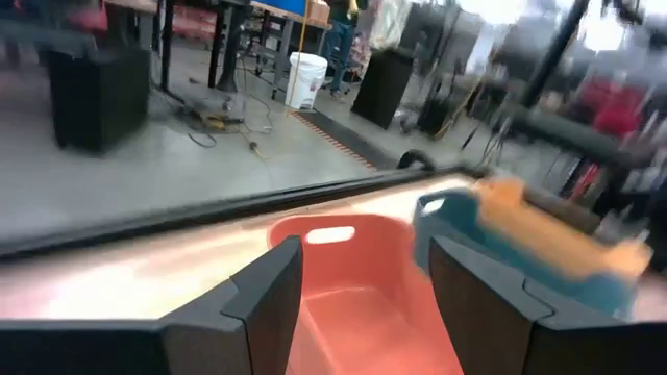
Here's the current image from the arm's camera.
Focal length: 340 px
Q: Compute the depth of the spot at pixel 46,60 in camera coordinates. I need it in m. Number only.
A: 1.75
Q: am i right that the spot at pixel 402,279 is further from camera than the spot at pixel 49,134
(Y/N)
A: N
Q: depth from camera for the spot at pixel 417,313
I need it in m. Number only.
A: 0.29
